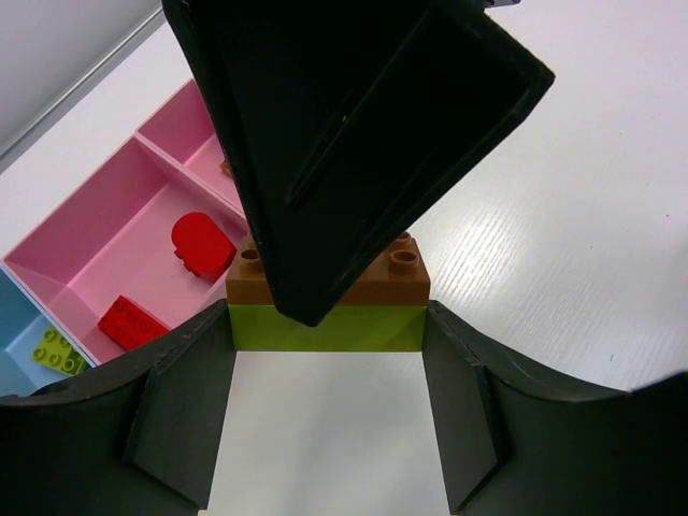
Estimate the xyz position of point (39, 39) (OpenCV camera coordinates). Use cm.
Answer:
(-35.8, -25.4, 48.4)

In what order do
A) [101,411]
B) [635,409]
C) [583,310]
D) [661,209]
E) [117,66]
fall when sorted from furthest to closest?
[117,66]
[661,209]
[583,310]
[101,411]
[635,409]

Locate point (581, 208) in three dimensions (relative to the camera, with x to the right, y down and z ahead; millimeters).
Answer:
(205, -44, 367)

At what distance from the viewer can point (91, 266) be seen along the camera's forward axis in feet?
1.312

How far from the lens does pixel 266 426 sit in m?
0.330

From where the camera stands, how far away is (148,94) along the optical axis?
0.482 meters

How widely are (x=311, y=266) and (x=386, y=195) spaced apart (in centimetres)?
2.6

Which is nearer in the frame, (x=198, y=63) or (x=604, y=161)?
(x=198, y=63)

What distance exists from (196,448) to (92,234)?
35.0 centimetres

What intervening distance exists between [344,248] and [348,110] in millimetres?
33

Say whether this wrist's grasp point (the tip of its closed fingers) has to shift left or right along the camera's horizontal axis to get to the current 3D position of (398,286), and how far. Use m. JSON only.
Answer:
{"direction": "right", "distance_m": 0.022}

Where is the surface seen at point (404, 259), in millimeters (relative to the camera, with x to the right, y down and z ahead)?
(19, 0, 141)

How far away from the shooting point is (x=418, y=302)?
13.4 centimetres

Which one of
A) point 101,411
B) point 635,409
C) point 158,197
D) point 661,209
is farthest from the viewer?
point 158,197

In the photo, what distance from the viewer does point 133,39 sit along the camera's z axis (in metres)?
0.535

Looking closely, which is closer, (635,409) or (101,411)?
(635,409)

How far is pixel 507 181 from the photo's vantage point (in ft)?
1.267

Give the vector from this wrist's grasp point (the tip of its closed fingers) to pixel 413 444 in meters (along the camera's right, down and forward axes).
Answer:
(0.056, 0.120, 0.164)

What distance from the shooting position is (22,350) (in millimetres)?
375

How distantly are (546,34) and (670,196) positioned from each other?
21.4 centimetres

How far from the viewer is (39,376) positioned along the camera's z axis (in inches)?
14.31

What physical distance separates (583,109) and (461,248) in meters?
0.193

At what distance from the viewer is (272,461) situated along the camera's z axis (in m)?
0.320

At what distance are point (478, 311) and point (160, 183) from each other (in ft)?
1.064

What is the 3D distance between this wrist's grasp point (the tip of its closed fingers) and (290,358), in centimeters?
21.3

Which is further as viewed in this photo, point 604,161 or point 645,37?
point 645,37

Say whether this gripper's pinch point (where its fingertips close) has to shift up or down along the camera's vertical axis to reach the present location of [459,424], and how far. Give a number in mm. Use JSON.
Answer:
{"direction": "down", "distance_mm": 21}
